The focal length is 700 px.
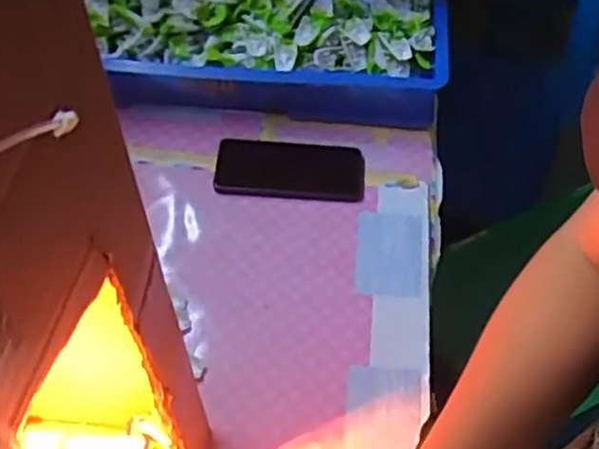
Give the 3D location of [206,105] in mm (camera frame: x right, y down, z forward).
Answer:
(-105, -138, 863)

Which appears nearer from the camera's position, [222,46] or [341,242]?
[341,242]

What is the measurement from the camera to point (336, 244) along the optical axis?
75.3 cm

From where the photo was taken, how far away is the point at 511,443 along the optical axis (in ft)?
1.244

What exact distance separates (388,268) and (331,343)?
0.354 feet

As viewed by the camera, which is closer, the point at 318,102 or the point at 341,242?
the point at 341,242

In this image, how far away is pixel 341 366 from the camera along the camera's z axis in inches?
26.05

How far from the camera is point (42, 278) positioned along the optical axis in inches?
10.98

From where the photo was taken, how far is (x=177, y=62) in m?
0.828

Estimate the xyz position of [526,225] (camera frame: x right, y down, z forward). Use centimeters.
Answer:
(41.8, 0.3, 125.2)

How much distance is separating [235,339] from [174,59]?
13.29 inches

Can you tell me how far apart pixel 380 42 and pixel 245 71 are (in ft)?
0.519

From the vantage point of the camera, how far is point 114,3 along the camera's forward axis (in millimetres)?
821

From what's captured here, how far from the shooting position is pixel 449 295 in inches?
46.66

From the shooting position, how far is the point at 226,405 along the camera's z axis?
0.635 metres

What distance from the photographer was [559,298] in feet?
1.266

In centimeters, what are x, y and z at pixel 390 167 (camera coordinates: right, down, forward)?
(10.8, -6.5, 82.1)

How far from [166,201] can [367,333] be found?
0.870ft

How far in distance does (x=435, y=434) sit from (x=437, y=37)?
1.881 ft

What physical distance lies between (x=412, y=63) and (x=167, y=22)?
278mm
